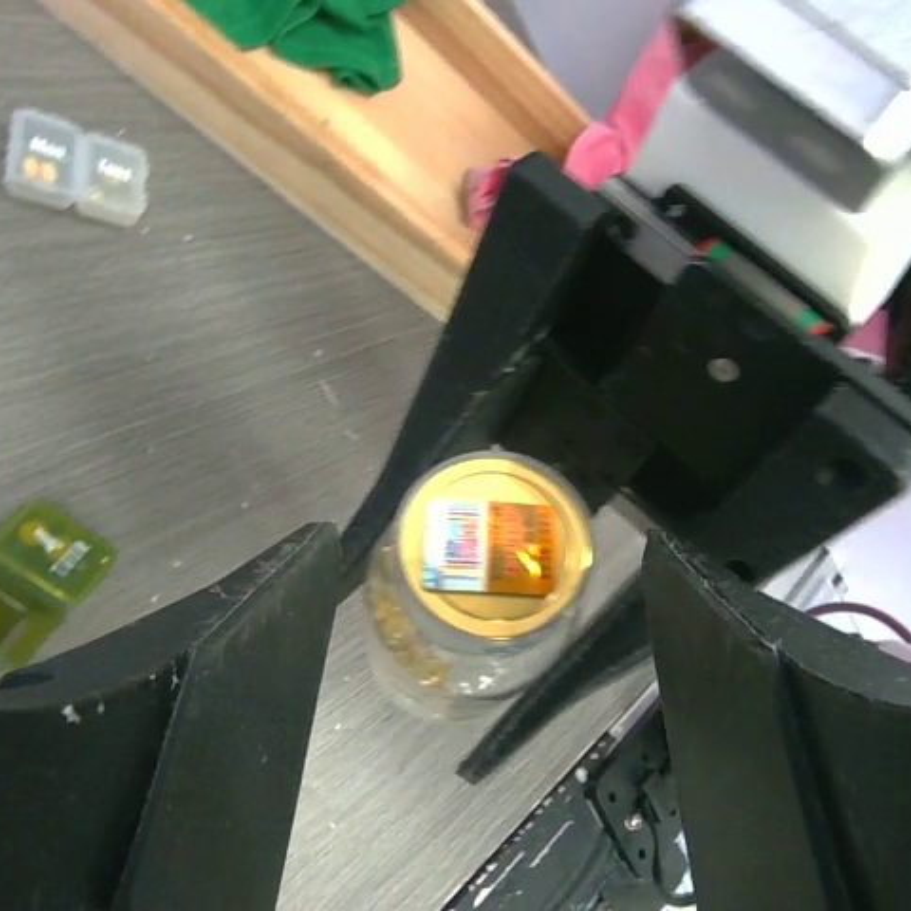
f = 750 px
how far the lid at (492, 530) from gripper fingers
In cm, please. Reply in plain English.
0.3 cm from the fingertips.
